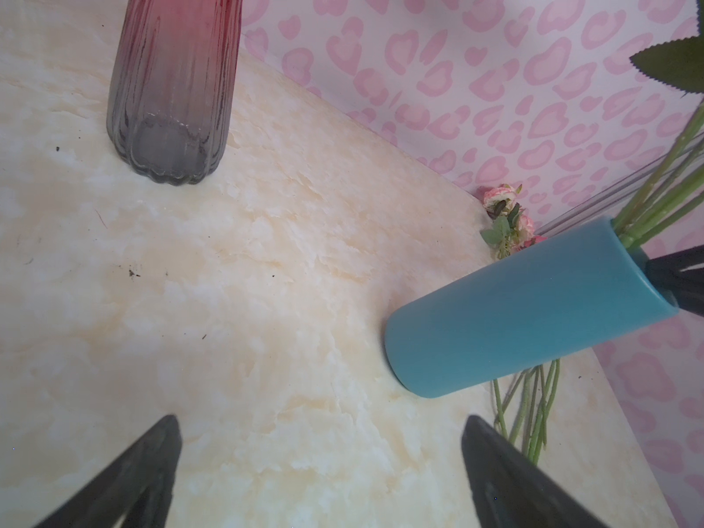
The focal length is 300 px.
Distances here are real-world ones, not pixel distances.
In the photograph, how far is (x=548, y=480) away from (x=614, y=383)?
0.861 m

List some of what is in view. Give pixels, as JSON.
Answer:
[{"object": "red-tinted ribbed glass vase", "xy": [176, 91]}]

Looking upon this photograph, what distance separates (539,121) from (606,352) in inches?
20.17

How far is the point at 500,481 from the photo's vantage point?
80 millimetres

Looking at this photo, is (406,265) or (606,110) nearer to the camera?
(406,265)

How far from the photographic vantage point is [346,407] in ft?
0.920

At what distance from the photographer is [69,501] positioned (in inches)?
2.19

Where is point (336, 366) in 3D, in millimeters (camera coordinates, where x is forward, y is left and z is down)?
(294, 17, 95)

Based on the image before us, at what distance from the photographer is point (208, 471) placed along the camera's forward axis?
19.3 cm

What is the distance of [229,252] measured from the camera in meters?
0.280

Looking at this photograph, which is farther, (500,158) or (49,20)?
(500,158)

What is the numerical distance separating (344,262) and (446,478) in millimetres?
237

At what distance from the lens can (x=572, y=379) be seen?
0.588m

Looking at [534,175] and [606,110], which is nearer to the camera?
[606,110]

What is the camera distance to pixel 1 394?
0.147 meters

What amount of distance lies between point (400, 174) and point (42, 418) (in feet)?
1.848

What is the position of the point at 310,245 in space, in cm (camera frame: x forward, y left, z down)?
(35.0, 5.2, -2.0)

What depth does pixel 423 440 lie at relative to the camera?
12.49 inches
